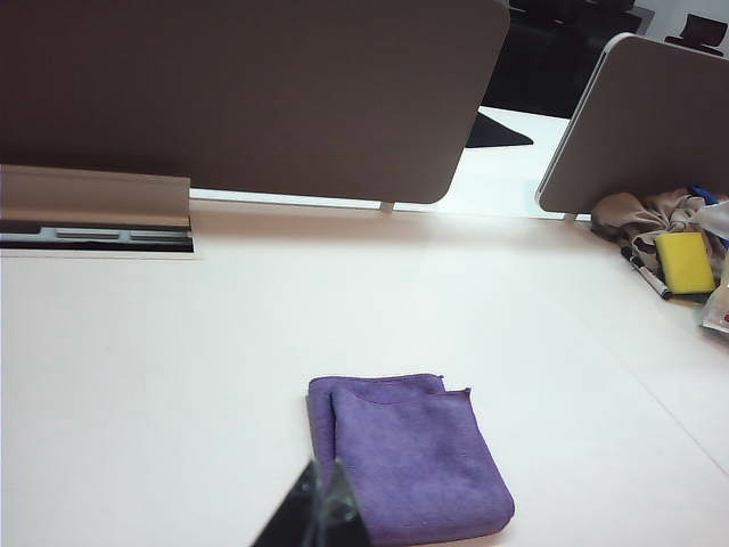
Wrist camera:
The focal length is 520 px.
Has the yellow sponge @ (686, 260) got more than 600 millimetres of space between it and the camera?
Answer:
yes
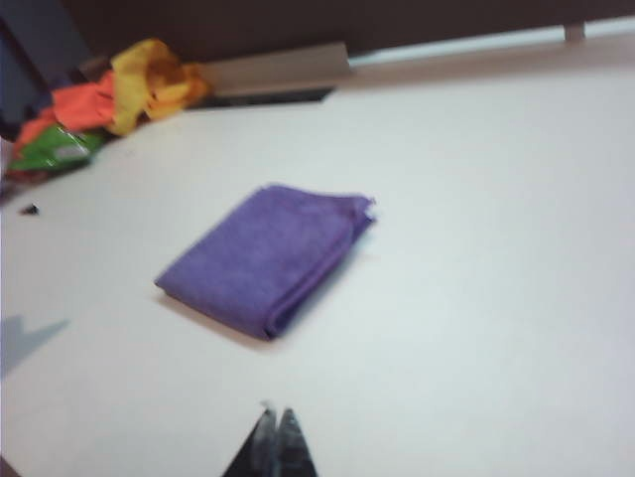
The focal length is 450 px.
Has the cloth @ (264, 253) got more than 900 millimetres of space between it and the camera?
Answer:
no
